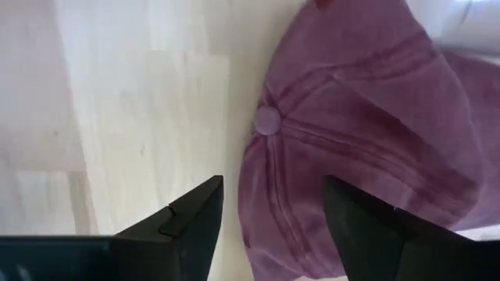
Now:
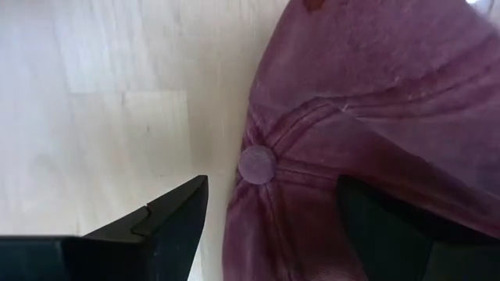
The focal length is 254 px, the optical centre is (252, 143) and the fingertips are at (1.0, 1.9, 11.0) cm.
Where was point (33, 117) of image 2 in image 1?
[124, 64]
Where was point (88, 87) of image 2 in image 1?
[164, 47]
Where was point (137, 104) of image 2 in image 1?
[194, 63]
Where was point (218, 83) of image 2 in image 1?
[252, 53]
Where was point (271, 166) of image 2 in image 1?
[277, 122]
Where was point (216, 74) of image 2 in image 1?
[251, 45]
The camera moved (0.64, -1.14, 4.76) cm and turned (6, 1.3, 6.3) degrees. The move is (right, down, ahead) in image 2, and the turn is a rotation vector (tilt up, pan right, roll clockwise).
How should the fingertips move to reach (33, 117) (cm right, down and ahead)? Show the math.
Same point in image 1: (124, 64)
Lens distortion: small
Corrected for the turn = (124, 64) rotated by (-6, -1.3, -6.3) degrees = (113, 106)
Shift in x = 113 - 33 = 80 px
Pixels from centre = 113 - 252 = -139 px
Depth = (focal length * move right - pixels from centre * move ahead) / shift = (254 * 0.64 - (-139) * 4.76) / 80 = (162.56 - (-661.64)) / 80 = 824.2 / 80 = 10.3 cm
Right of the camera = (x - centre x) * depth / focal length = (33 - 252) * 10.3 / 254 = -8.9 cm
Down from the camera = (y - centre y) * depth / focal length = (117 - 143) * 10.3 / 254 = -1.1 cm
Offset = (right, down, depth) - fingertips = (-8.9, -1.1, 10.3) - (1.0, 1.9, 11.0) = (-9.9, -3.0, -0.7) cm
Would closing now pinch that exact spot? no
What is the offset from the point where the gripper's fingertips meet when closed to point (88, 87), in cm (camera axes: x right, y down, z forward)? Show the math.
Same point in image 1: (164, 47)
Lens distortion: small
Corrected for the turn = (164, 47) rotated by (-6, -1.3, -6.3) degrees = (152, 86)
Shift in x = 152 - 88 = 64 px
Pixels from centre = 152 - 252 = -100 px
Depth = (focal length * move right - pixels from centre * move ahead) / shift = (254 * 0.64 - (-100) * 4.76) / 64 = (162.56 - (-476)) / 64 = 638.56 / 64 = 10.0 cm
Right of the camera = (x - centre x) * depth / focal length = (88 - 252) * 10.0 / 254 = -6.5 cm
Down from the camera = (y - centre y) * depth / focal length = (87 - 143) * 10.0 / 254 = -2.2 cm
Offset = (right, down, depth) - fingertips = (-6.5, -2.2, 10.0) - (1.0, 1.9, 11.0) = (-7.5, -4.1, -1.0) cm
Would closing now pinch that exact spot? no
